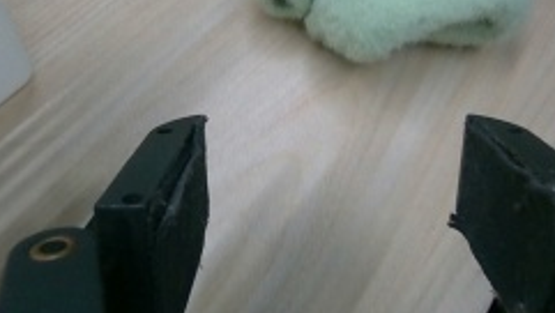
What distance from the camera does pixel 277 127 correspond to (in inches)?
5.66

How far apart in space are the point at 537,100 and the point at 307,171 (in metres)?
0.078

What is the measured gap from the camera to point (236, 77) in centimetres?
15.0

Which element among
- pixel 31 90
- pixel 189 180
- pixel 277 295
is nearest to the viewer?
pixel 189 180

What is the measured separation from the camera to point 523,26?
0.167 meters

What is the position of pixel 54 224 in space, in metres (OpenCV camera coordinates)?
(-0.055, 0.017, 0.128)

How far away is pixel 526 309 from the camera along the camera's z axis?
0.076m

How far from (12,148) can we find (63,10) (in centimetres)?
4.9

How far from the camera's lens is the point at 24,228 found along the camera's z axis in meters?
0.127

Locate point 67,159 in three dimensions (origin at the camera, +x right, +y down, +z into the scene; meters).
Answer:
(-0.056, 0.001, 0.135)

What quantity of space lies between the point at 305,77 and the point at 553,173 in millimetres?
89

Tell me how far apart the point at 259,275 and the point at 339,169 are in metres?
0.036

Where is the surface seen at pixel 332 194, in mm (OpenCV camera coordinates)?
(15, 10, 136)

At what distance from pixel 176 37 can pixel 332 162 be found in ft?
0.207

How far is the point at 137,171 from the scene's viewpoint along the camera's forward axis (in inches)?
3.06

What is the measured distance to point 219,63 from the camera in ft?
0.499

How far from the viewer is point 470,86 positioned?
154 mm

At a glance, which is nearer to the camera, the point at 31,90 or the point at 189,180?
the point at 189,180

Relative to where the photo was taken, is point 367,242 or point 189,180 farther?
point 367,242

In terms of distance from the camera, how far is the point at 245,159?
0.455 ft

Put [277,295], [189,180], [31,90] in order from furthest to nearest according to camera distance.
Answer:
[31,90]
[277,295]
[189,180]

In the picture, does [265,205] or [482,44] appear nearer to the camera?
[265,205]

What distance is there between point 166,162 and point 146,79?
0.075m
